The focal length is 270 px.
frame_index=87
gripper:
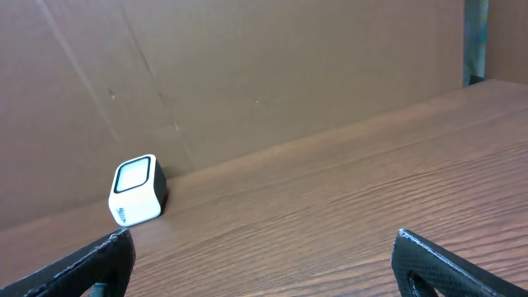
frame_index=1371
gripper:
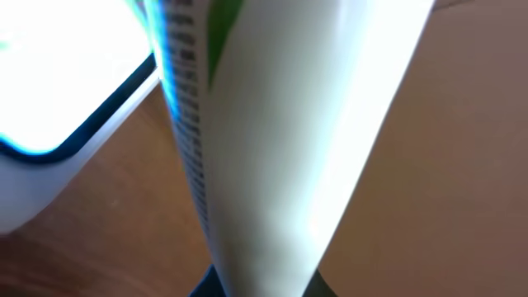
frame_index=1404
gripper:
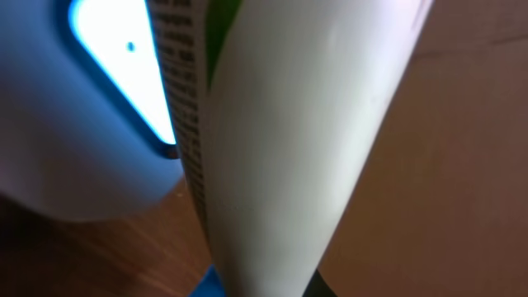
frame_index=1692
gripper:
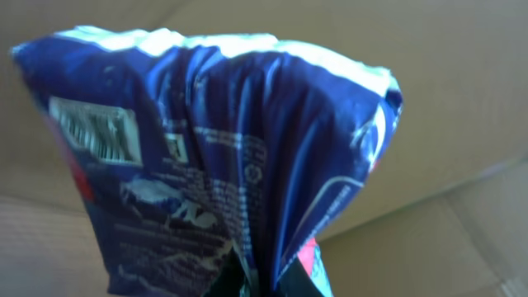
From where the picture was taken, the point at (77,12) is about 18.9 centimeters away.
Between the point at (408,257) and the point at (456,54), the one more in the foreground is the point at (456,54).
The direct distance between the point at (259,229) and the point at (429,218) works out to 76.8 centimeters.
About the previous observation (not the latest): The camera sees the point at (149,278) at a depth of 17.1 centimeters.
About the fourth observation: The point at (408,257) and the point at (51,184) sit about 76.9 centimeters from each other.
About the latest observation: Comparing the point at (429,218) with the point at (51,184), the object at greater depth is the point at (429,218).
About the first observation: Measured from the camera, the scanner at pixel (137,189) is 49.8 centimeters away.
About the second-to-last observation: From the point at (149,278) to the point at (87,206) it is 6.9 centimeters.
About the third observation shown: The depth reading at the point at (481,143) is 23.4 centimeters.
